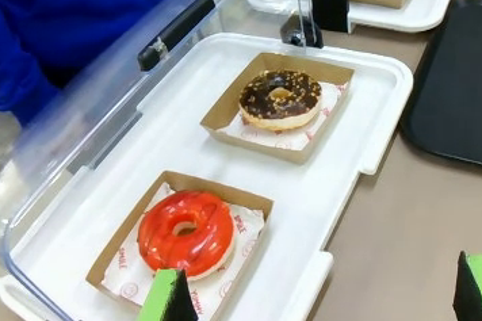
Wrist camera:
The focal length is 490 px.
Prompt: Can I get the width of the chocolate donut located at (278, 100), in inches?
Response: 3.6 inches.

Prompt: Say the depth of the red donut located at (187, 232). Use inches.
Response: 17.4 inches.

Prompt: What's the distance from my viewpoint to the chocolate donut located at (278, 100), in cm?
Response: 55.8 centimeters.

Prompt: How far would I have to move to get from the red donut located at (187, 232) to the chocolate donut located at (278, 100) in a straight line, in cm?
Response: 19.1 centimeters.

